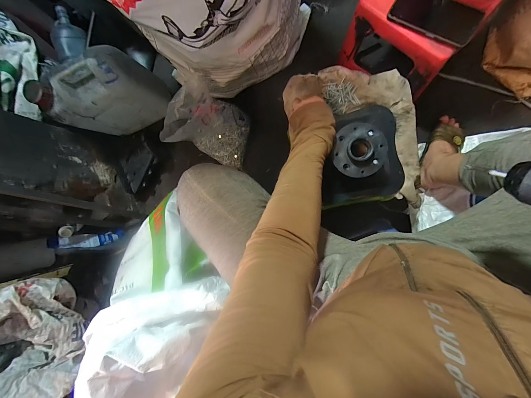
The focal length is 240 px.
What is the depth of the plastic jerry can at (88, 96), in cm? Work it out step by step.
Edge pixels: (23, 93), (171, 93)
True span ≈ 42.7 cm
Span in the image = 171 - 23 = 148 px
Depth = focal length * true span / span in the image = 240 * 42.7 / 148 = 69.2 cm
